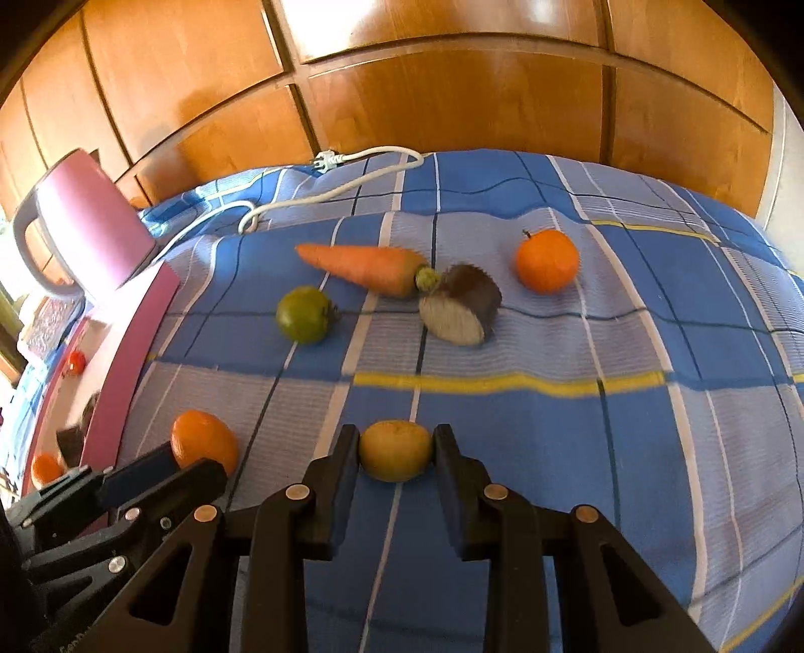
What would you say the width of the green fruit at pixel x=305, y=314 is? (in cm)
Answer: 3.3 cm
